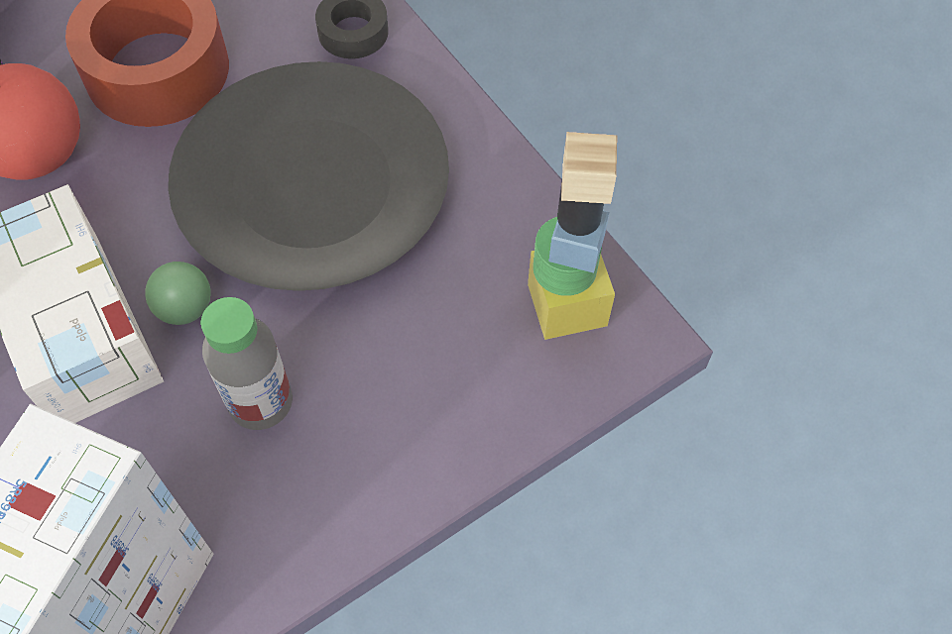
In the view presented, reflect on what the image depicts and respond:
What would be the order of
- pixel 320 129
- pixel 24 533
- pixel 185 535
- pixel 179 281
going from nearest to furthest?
pixel 24 533 → pixel 185 535 → pixel 179 281 → pixel 320 129

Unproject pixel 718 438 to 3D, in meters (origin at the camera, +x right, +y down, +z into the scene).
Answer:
(0.327, 0.164, 1.485)

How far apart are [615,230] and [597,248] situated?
3.247 ft

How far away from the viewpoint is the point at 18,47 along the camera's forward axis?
34.42 inches

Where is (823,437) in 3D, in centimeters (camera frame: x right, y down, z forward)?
(46.9, 16.2, 148.7)

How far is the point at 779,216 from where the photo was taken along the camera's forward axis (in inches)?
65.16

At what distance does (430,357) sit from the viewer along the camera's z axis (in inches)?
29.40

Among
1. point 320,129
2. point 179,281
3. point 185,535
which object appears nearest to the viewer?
point 185,535

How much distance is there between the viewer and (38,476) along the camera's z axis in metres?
0.52

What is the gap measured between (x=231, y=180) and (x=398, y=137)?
0.13 m

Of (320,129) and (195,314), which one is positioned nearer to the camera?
(195,314)

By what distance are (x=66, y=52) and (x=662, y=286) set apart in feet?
3.12

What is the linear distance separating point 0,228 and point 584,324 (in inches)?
15.31

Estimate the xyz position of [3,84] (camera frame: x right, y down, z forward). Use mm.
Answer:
(-325, -160, 759)

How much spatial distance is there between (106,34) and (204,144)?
12.9 cm

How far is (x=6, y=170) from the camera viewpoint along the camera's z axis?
2.539ft

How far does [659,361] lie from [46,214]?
41.8 centimetres

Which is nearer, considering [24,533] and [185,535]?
[24,533]

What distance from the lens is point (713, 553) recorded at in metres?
1.41

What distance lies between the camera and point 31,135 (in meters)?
0.76

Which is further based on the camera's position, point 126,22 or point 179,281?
point 126,22

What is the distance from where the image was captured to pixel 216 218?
786 millimetres

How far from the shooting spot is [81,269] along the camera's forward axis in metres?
0.70
